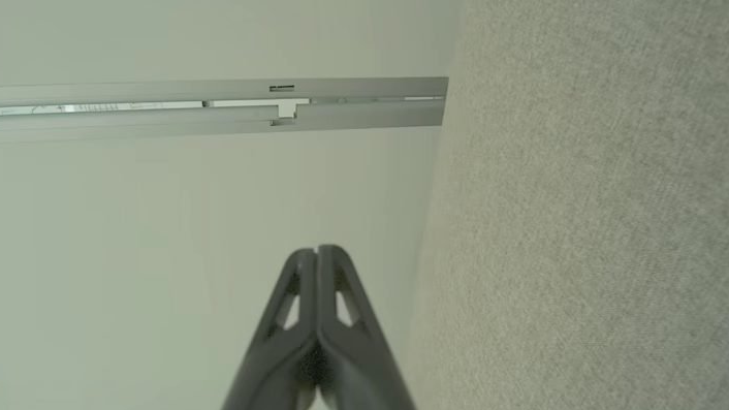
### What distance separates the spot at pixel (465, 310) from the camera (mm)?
I'd estimate 359 millimeters.

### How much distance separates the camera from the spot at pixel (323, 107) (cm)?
74.2 centimeters.

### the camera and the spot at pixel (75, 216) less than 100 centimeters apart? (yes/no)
yes

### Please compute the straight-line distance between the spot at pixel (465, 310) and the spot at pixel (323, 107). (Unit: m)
roughly 0.456 meters

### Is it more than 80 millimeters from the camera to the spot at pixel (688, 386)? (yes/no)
yes

